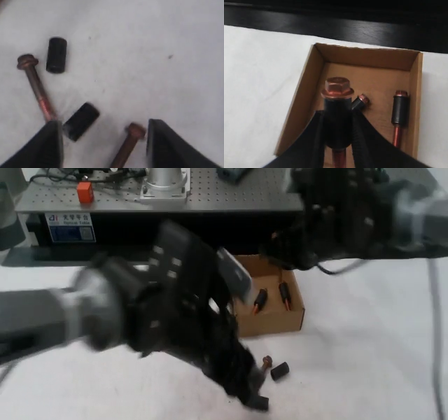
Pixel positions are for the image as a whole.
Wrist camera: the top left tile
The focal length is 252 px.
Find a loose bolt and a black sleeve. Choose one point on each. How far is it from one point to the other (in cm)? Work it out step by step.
Loose bolt: at (117, 166), depth ≈ 19.6 cm
Black sleeve: at (82, 120), depth ≈ 20.1 cm
Gap in the image plane ≈ 4.4 cm
Depth gap = 20.1 − 19.6 = 0.5 cm
Total distance = √(gap in the image plane² + depth gap²) = √(4.4² + 0.5²) = 4.4 cm
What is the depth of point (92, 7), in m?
0.263
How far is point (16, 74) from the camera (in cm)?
22.7
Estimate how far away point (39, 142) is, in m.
0.094
